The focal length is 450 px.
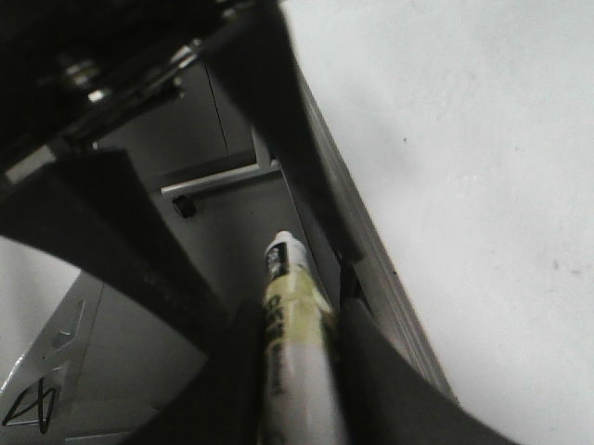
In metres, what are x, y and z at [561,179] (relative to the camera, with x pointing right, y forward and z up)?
(0.107, 0.187, 0.014)

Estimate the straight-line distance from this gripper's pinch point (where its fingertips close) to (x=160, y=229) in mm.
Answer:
56

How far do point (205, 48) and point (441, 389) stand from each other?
17.0cm

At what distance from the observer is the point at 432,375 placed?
20.6 centimetres

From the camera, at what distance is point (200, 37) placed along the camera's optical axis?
0.392 feet

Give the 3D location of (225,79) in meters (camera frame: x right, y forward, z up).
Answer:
(-0.020, 0.125, 0.037)

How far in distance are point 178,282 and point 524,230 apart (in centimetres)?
14.3

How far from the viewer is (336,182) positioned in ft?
0.89

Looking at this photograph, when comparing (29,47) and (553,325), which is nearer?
(29,47)

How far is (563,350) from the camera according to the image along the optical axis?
0.571ft

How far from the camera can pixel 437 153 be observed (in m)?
0.23

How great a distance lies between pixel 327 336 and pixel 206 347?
0.07 metres

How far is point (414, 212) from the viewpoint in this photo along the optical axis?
0.755 ft

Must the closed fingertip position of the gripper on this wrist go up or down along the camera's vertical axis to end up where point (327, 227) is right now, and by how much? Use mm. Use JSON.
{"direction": "up", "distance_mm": 27}

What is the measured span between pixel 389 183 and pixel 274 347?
169 millimetres

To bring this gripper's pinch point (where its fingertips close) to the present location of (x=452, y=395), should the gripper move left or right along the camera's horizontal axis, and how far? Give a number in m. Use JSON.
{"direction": "right", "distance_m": 0.065}

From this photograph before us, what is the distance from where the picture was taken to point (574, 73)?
19.3cm

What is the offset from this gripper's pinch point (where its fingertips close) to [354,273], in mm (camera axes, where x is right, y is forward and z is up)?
(28, 129, -1)

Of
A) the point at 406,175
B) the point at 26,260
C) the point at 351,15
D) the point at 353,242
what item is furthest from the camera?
the point at 26,260

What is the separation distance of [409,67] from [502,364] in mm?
159

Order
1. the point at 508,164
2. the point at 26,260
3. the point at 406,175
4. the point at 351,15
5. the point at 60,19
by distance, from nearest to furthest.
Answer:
the point at 60,19 < the point at 508,164 < the point at 406,175 < the point at 351,15 < the point at 26,260

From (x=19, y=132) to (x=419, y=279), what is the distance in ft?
0.57

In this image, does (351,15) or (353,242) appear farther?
(351,15)

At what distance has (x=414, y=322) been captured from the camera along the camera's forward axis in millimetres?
217

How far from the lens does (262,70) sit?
12.5 cm

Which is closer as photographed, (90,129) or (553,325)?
(90,129)

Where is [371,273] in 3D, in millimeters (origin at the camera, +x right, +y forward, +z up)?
(37, 237, -32)
